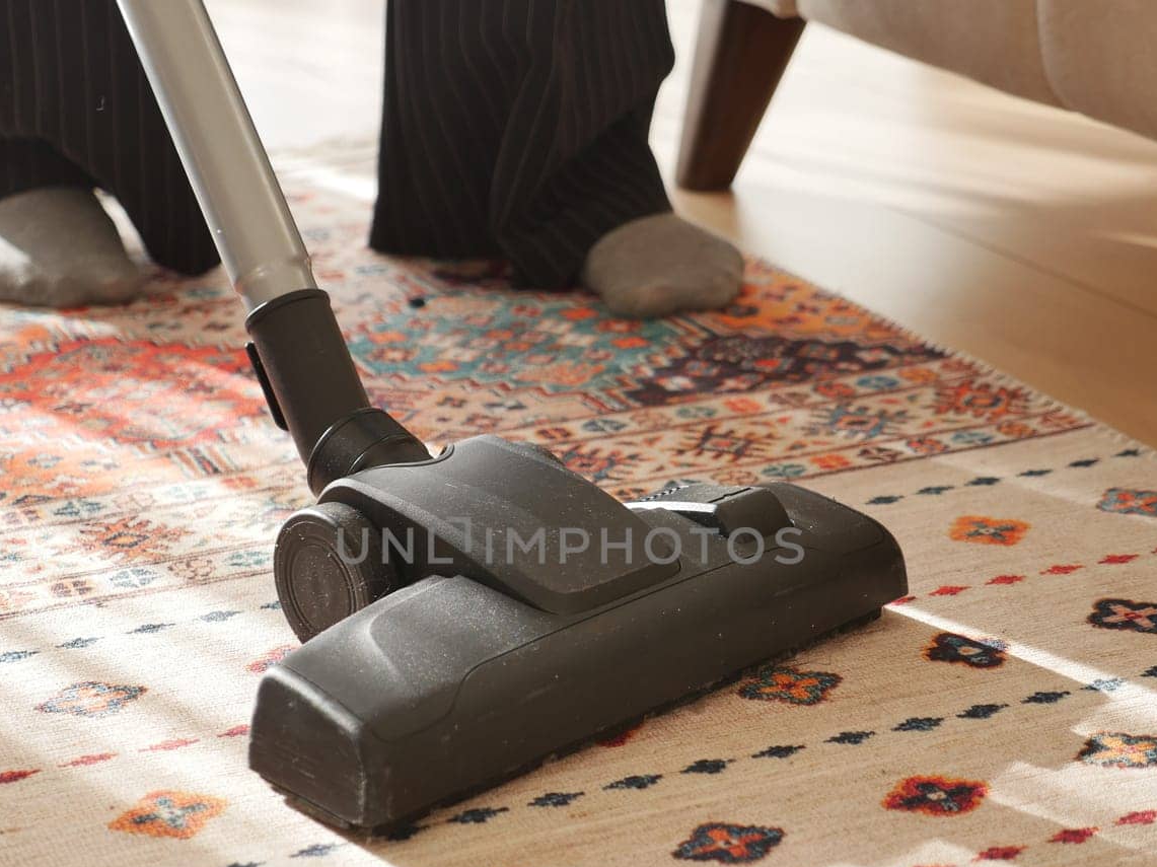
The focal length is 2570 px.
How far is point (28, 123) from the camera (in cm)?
150.6
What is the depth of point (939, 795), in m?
0.93
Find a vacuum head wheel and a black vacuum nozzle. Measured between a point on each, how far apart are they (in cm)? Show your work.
Vacuum head wheel: pixel (329, 567), depth ≈ 97.7 cm
Black vacuum nozzle: pixel (538, 622), depth ≈ 92.7 cm
Difference in the image plane ≈ 8.2 cm
Depth difference = 97.7 - 92.7 = 5.0 cm
Distance = √(difference in the image plane² + depth difference²) = √(8.2² + 5.0²) = 9.6 cm
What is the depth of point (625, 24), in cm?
153.0
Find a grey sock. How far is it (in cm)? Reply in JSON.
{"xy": [47, 251], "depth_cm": 150.4}
